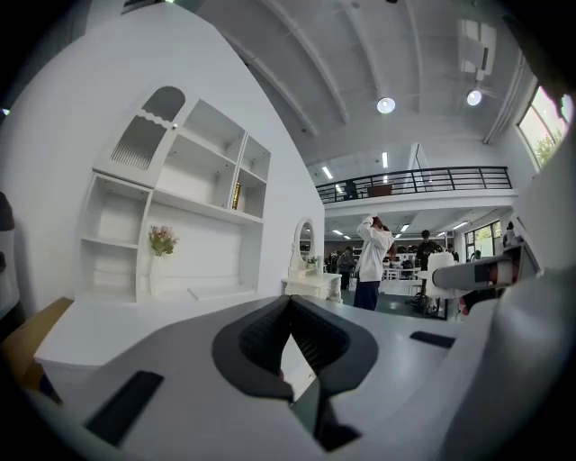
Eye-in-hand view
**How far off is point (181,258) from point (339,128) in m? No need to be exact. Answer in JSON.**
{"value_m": 5.7}

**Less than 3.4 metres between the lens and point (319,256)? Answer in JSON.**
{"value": true}

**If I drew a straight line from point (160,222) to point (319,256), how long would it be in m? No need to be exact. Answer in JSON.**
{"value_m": 2.1}

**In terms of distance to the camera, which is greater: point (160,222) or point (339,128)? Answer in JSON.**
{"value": "point (339,128)"}

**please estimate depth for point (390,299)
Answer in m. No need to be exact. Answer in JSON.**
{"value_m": 2.8}

